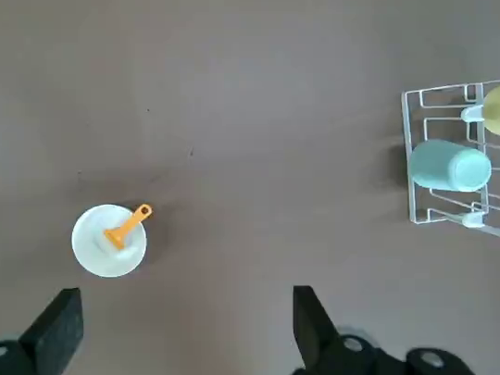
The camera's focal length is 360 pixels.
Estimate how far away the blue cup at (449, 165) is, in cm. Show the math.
True size ≈ 6.9 cm
Edge pixels: (446, 190), (453, 142)
Size in the image = √((453 − 446)² + (190 − 142)²) = 49 px
Depth = focal length × true size ÷ size in the image = 360 × 6.9 ÷ 49 = 50.7 cm
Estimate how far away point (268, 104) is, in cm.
60.3
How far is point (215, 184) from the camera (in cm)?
61.4
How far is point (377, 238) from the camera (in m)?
0.631
